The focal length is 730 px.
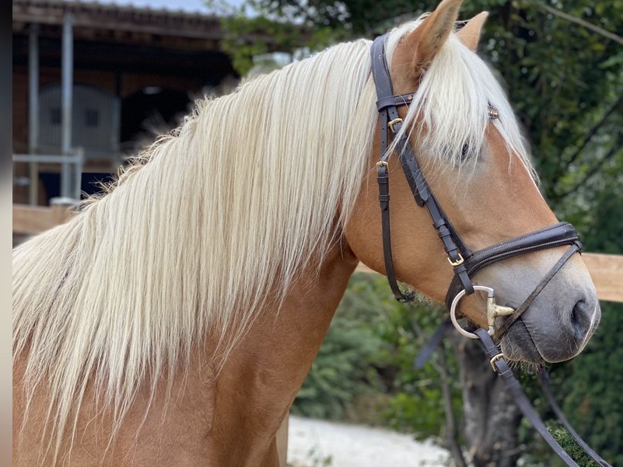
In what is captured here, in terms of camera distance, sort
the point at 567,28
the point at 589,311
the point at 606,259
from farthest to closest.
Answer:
the point at 567,28
the point at 606,259
the point at 589,311

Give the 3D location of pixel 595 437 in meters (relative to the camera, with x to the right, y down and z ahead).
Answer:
(1.31, 0.94, 3.33)

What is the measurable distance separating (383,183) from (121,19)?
24.6 ft

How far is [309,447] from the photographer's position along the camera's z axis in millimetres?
6291

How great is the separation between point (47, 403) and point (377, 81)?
1.00 m

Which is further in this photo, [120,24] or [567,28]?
[120,24]

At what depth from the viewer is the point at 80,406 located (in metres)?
1.60

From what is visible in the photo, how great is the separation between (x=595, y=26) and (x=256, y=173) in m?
2.62

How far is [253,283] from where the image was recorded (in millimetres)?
1605

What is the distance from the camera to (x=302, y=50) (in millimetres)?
4707

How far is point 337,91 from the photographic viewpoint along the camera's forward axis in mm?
1596

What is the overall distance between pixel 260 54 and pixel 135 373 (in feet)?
12.4

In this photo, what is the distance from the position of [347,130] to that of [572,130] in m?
2.62

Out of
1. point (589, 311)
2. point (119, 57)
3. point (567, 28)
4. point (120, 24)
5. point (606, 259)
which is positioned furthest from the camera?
point (119, 57)

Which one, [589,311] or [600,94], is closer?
[589,311]

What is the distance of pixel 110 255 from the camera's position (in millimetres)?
1679

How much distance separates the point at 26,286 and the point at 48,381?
254 millimetres

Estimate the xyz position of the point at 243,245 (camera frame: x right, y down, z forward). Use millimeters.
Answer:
(-147, 25, 1601)

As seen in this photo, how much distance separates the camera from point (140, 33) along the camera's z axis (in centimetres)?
842

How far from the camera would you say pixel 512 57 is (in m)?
3.83

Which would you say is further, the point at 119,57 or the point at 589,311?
the point at 119,57

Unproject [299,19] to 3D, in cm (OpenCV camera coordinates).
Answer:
(-7, -134, 459)

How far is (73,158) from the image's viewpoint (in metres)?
7.92
